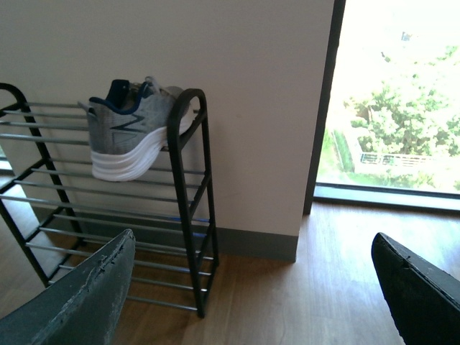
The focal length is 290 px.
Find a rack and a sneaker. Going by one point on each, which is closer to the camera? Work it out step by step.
Rack: pixel (56, 182), depth ≈ 85.8 cm
Sneaker: pixel (126, 121), depth ≈ 40.3 cm
Comparison: 40.3 < 85.8
Answer: sneaker
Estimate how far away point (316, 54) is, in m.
0.564
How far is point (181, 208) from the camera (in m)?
0.490
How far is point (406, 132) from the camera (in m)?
1.064
